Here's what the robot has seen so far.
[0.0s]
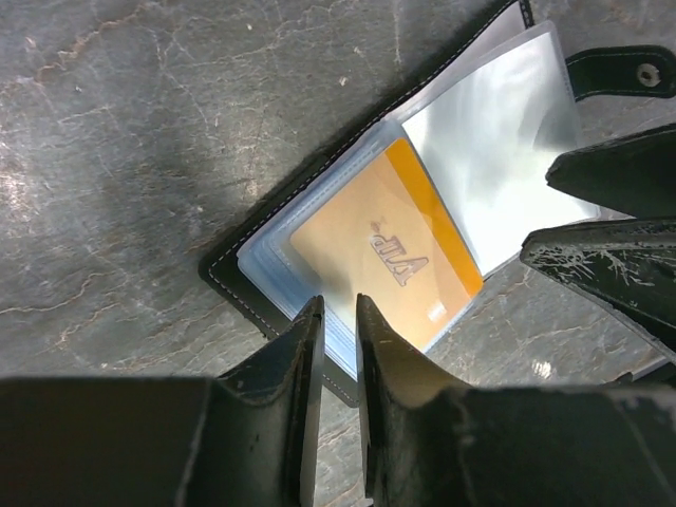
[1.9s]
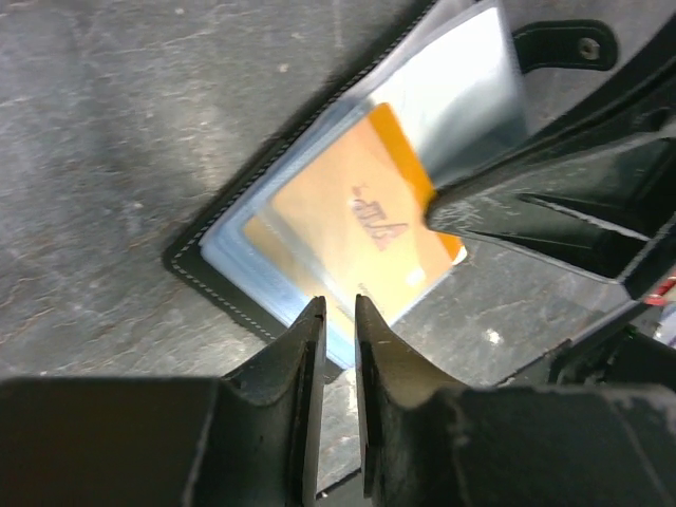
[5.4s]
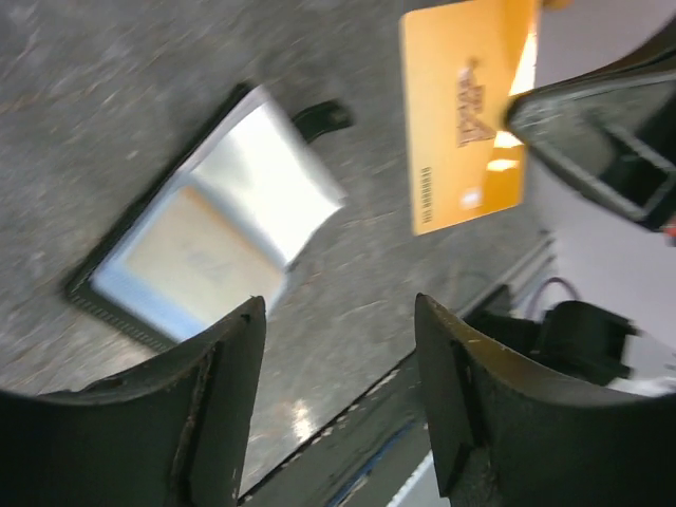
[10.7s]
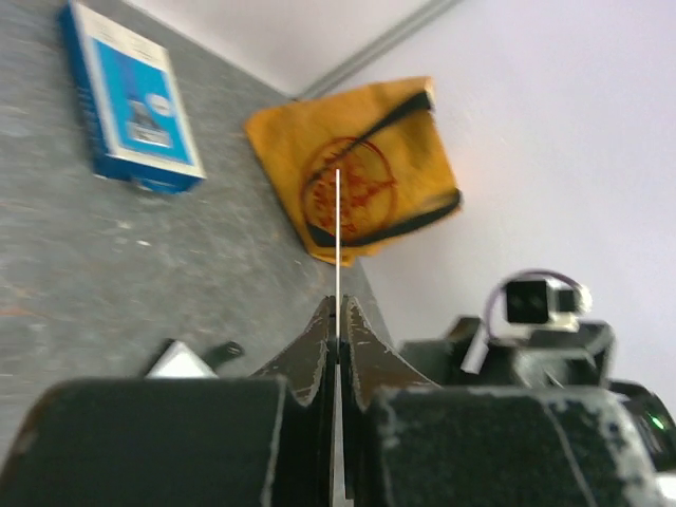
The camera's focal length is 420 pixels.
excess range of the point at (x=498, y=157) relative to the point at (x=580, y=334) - 48.5 cm
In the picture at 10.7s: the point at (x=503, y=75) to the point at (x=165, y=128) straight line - 61.8 cm
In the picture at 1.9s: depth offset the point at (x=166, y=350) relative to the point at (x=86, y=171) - 3.3 cm
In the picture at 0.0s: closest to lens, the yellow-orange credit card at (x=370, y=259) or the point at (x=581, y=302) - the yellow-orange credit card at (x=370, y=259)
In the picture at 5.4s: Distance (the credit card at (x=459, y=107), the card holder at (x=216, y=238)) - 15.1 cm
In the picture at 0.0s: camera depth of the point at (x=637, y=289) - 11.9 cm
